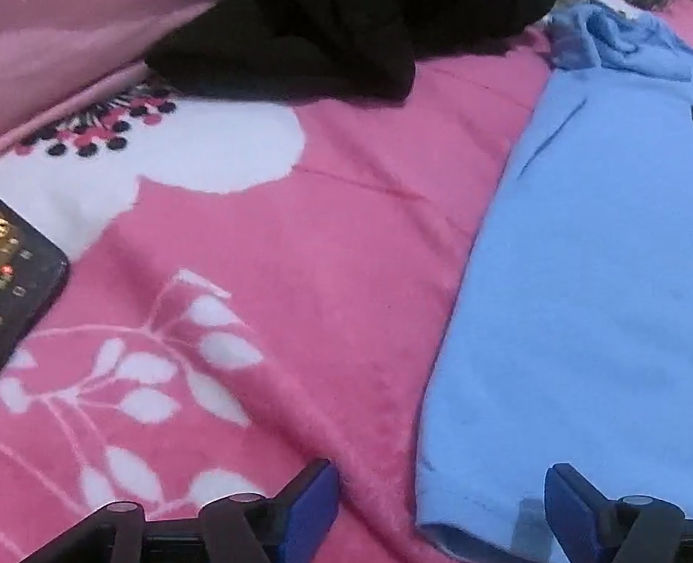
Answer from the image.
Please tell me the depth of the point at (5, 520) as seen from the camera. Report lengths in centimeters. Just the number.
13.3
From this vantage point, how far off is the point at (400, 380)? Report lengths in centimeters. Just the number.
18.3
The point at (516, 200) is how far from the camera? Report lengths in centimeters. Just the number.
24.7
